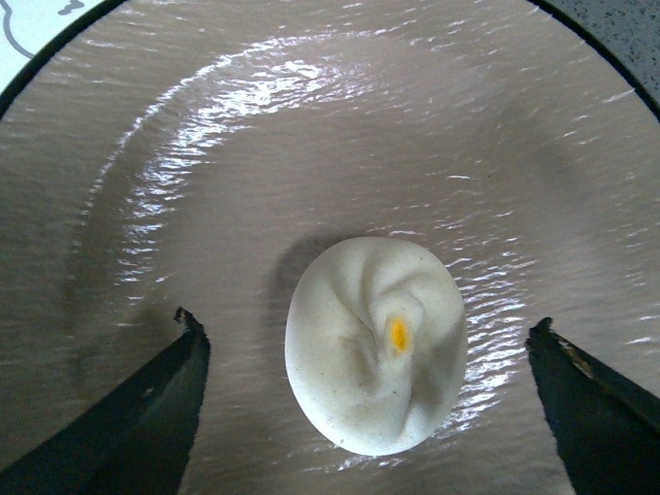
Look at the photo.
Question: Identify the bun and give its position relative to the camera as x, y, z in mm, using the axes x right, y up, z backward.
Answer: (11, -22, -97)

